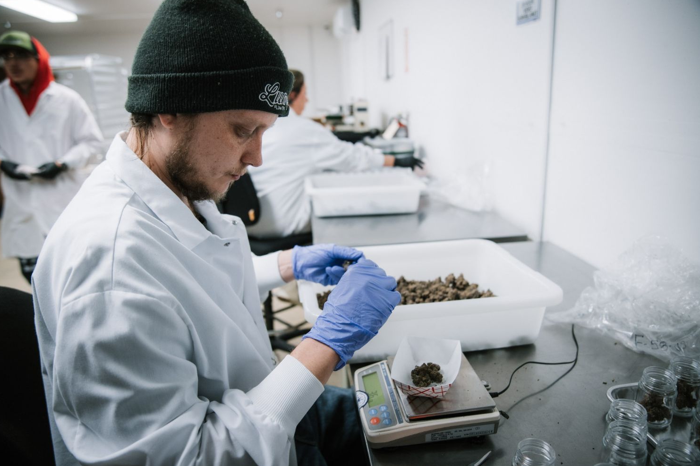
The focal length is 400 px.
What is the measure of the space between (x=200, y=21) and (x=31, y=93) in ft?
9.14

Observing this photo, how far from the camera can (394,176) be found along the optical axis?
2.32 m

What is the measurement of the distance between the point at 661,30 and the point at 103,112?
23.5 feet

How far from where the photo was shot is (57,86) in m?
2.78

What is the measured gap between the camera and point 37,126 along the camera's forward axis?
273 cm

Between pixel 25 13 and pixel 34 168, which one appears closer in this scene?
pixel 34 168

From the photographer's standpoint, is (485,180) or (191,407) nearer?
(191,407)

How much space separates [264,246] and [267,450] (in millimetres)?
1635

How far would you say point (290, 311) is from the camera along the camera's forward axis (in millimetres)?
3028

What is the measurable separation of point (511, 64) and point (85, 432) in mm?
1847

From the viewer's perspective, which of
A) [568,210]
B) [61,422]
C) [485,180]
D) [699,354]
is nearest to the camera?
[61,422]

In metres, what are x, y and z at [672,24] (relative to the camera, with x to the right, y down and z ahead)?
(0.81, -0.52, 1.00)

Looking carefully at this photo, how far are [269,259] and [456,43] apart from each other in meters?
1.72

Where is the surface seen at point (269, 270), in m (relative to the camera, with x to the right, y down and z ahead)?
(-0.26, 0.12, 1.31)

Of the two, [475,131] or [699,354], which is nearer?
[699,354]

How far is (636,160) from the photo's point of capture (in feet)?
3.81

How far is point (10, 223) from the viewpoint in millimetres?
2817

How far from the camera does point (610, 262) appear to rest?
1239 mm

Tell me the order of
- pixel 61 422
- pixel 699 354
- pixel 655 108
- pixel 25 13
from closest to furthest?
pixel 61 422 < pixel 699 354 < pixel 655 108 < pixel 25 13

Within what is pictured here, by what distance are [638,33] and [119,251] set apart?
1374 mm

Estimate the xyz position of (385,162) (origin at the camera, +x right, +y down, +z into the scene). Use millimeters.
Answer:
(238, -477, 2714)

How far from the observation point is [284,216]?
234 cm

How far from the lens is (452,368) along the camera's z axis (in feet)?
2.71
